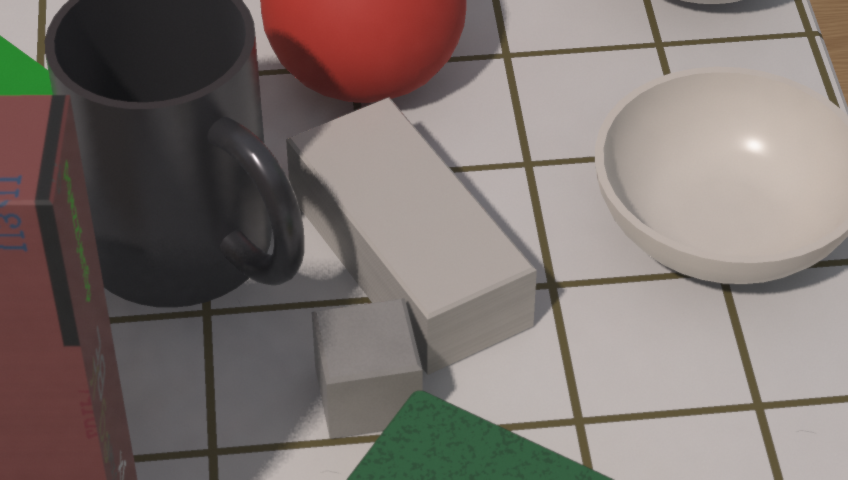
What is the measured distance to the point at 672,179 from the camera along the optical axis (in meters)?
0.726

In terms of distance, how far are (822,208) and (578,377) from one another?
11.2cm

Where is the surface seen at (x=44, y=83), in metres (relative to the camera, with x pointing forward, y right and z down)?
(0.766, -0.143, -0.059)

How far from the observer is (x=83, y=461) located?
1.791 feet

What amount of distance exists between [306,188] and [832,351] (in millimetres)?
188

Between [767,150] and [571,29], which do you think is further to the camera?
[571,29]

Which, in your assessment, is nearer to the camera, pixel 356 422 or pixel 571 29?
pixel 356 422

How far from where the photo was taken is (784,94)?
72.2 cm

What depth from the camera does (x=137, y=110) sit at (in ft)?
2.043

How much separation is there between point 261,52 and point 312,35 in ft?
0.220

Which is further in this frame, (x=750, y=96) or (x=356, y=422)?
(x=750, y=96)

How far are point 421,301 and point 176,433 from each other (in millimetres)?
90

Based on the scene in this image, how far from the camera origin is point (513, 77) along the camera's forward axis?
769 millimetres

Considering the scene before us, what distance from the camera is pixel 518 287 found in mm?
663

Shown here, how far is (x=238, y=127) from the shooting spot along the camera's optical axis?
0.633 m

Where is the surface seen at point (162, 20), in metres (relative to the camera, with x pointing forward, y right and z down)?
(0.680, -0.088, -0.074)

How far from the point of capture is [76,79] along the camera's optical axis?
0.673 meters
